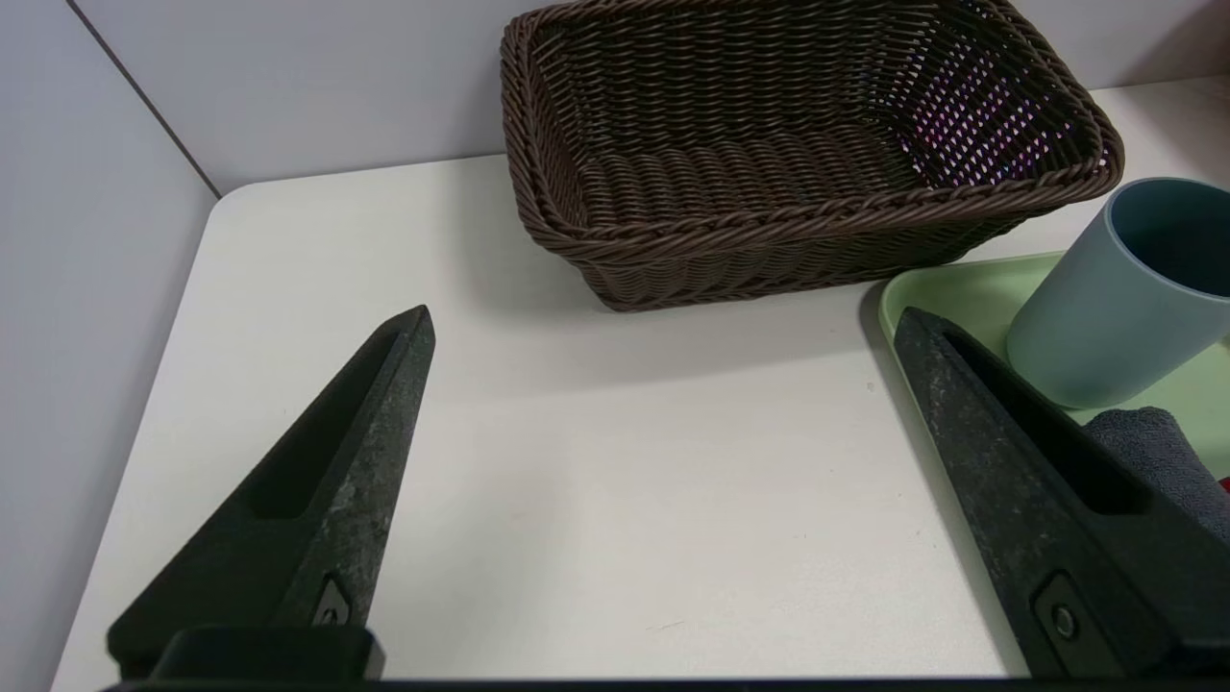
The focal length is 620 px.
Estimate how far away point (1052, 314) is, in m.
0.295
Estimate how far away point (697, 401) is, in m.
0.339
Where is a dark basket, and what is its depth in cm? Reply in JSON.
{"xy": [807, 145], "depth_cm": 43.8}
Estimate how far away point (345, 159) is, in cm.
44.9
